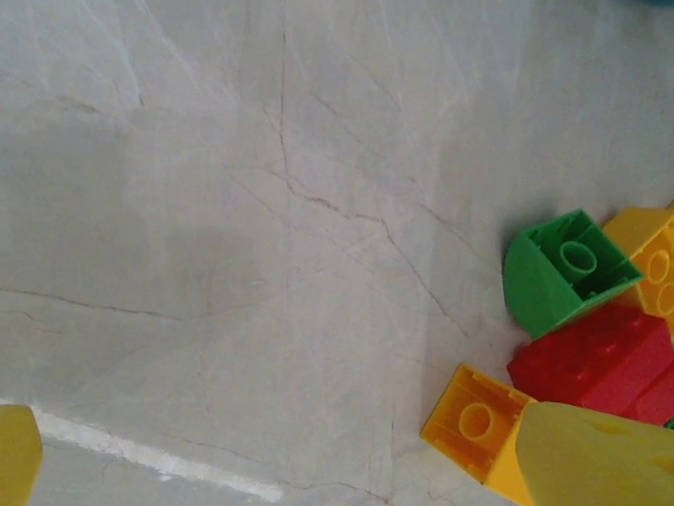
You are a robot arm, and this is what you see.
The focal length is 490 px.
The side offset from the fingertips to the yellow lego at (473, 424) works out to seven centimetres right.
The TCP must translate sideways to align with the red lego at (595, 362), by eleven centimetres right.
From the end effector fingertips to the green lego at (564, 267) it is thirteen centimetres.
